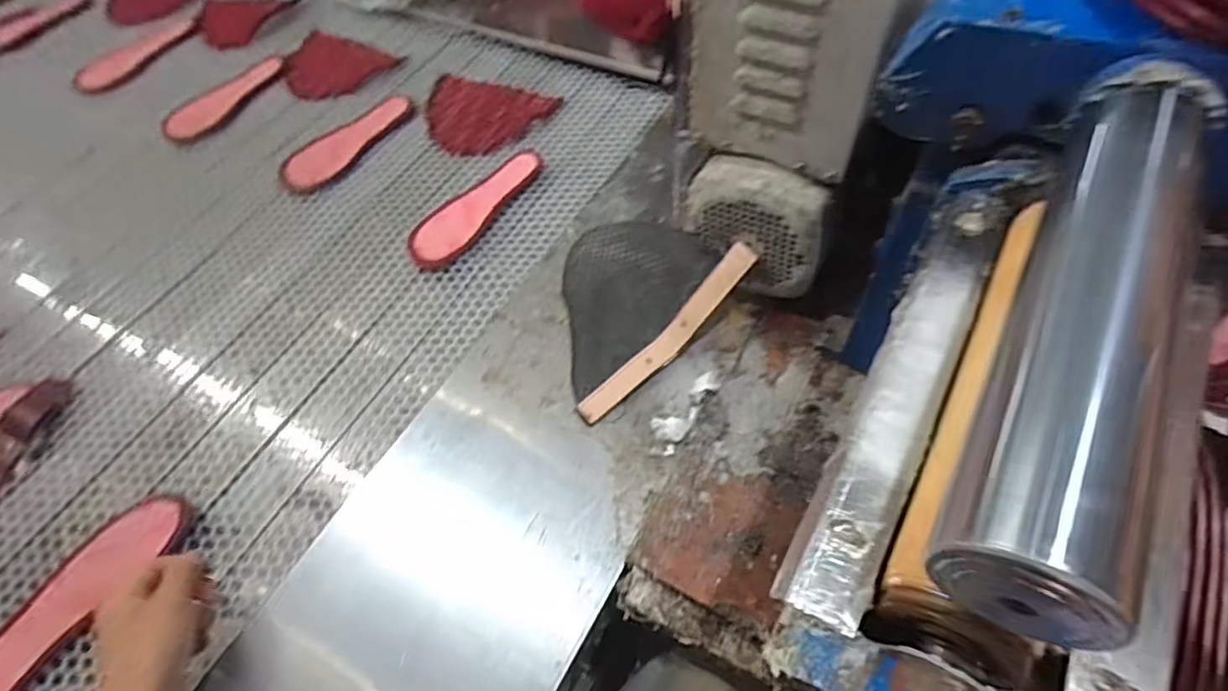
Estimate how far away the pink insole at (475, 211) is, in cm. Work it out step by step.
Endpoints: (413, 261), (540, 155)
Physical size ≈ 21.2 cm
Apparent size = √((540 - 413)² + (261 - 155)²) = 165 px
Focal length ≈ 620 px
Depth = focal length · physical size / apparent size = 620 · 21.2 / 165 = 79.7 cm
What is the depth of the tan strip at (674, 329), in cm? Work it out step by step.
Endpoints: (754, 251), (585, 422)
Physical size ≈ 23.1 cm
Apparent size = √((754 - 585)² + (422 - 251)²) = 240 px
Depth = focal length · physical size / apparent size = 620 · 23.1 / 240 = 59.7 cm
